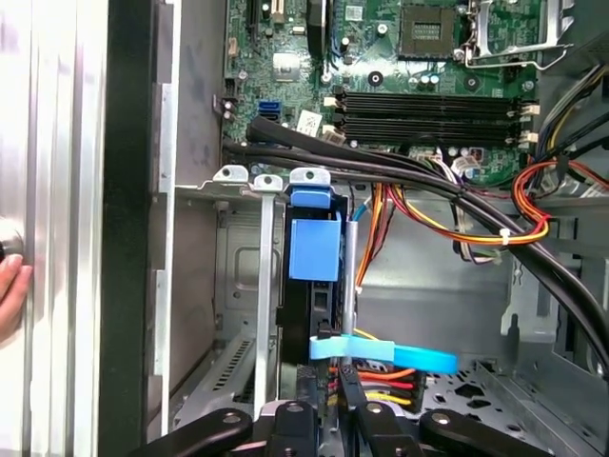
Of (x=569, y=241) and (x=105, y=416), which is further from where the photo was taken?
(x=569, y=241)

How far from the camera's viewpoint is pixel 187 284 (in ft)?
0.81

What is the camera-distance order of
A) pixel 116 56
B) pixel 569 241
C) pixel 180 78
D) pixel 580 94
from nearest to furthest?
pixel 116 56 < pixel 180 78 < pixel 569 241 < pixel 580 94

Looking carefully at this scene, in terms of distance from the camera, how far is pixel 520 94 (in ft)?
0.95

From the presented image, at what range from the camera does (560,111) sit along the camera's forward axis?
282 millimetres

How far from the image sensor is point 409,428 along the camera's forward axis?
104 millimetres

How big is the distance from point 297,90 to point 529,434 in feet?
0.92

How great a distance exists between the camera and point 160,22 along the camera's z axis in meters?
0.15

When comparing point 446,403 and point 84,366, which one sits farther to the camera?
point 84,366

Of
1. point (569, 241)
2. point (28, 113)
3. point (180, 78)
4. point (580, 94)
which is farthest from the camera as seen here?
point (28, 113)

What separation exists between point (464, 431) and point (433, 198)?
239mm

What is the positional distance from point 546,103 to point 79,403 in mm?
478

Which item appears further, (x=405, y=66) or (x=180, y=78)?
(x=405, y=66)

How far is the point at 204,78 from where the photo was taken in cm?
26.0

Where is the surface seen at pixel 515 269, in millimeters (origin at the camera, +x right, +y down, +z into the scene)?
(144, 25, 256)

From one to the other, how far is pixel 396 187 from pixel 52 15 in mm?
327

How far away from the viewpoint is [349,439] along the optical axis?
0.11 meters

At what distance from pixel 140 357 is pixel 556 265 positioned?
0.21 meters

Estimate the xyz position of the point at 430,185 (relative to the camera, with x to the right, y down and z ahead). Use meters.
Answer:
(0.079, -0.030, 0.237)

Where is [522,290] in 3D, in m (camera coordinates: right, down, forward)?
(0.150, 0.040, 0.256)

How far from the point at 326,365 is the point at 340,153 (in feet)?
0.41

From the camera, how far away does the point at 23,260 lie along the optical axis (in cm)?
33.1

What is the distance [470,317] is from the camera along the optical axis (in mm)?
317
